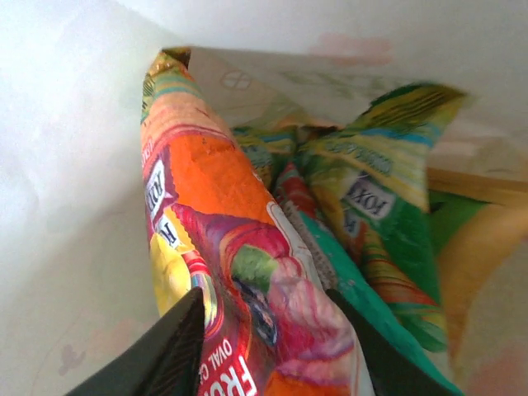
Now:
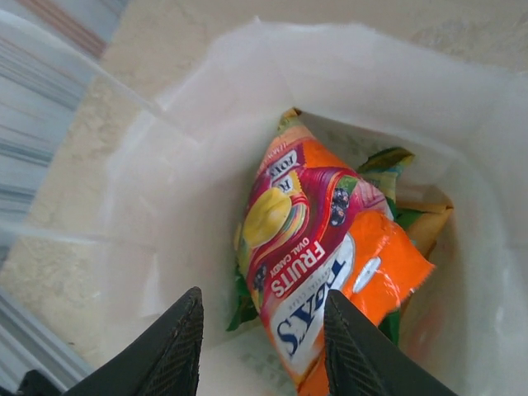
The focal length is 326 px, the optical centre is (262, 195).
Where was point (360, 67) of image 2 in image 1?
out of view
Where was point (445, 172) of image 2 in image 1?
out of view
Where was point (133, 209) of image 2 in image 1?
out of view
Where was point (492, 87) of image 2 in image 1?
out of view
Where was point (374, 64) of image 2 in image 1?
out of view
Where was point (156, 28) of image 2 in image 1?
out of view
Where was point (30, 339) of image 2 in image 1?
hidden
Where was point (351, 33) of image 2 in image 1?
out of view
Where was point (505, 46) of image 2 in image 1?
out of view
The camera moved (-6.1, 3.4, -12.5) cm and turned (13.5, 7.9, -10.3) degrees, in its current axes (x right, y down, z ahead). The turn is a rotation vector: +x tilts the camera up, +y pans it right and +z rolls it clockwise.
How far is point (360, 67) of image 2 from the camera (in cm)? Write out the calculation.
In image 1: out of view, so can't triangulate
Depth ≈ 16.8 cm
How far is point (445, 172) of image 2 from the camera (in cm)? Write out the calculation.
In image 1: out of view, so can't triangulate
Depth ≈ 23.1 cm
